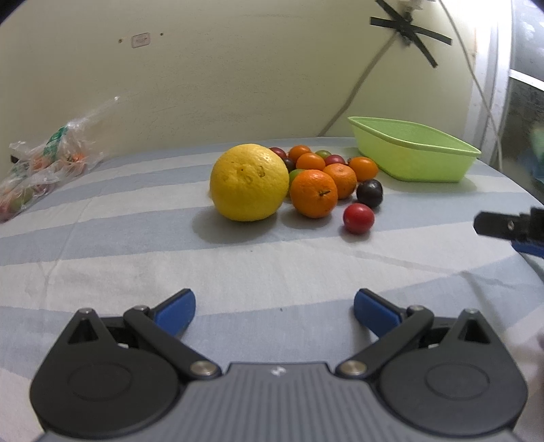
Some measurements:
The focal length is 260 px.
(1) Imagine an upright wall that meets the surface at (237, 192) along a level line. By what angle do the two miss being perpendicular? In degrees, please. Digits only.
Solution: 72
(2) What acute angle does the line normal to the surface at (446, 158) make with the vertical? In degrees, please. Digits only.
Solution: 71
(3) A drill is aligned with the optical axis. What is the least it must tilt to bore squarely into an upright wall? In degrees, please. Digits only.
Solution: 34
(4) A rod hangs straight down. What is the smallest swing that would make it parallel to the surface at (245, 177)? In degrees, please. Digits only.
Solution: 38
